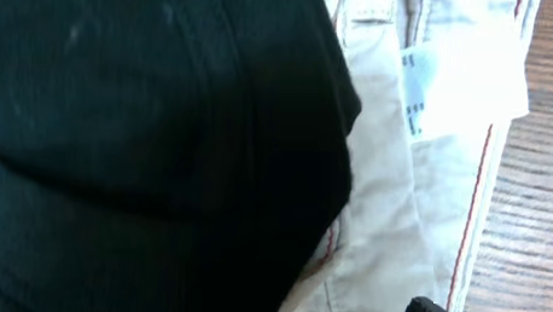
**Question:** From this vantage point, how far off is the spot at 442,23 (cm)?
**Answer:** 14.9 cm.

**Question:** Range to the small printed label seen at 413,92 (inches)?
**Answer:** 5.9 in.

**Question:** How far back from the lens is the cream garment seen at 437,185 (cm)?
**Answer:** 15.0 cm.

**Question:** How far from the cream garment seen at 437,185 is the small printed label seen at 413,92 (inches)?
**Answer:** 1.5 in.

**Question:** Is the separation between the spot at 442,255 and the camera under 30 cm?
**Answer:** Yep.

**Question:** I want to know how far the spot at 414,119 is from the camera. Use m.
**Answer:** 0.151 m.

